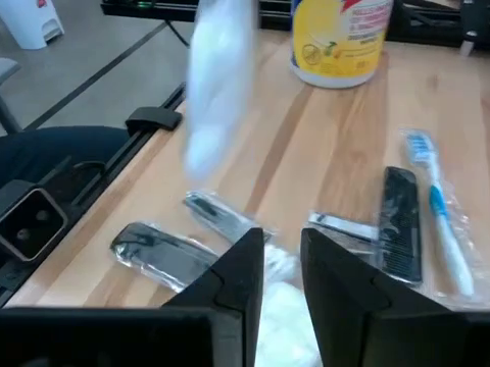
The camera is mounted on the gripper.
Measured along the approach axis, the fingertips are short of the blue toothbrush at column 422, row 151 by 7.5 inches.
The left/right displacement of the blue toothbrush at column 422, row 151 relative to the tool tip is 5.5 inches right.
